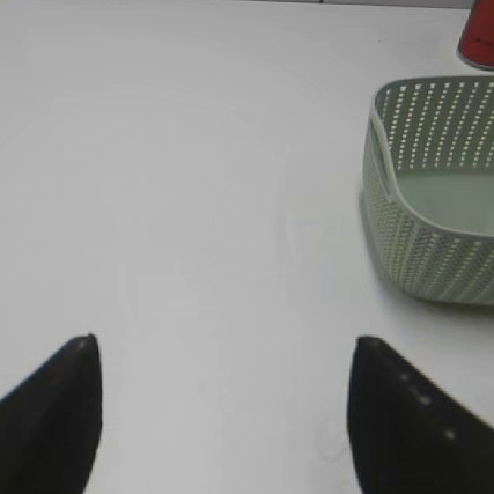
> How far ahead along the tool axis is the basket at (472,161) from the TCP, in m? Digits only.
0.384
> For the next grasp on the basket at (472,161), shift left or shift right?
right
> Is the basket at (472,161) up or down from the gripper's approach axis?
down
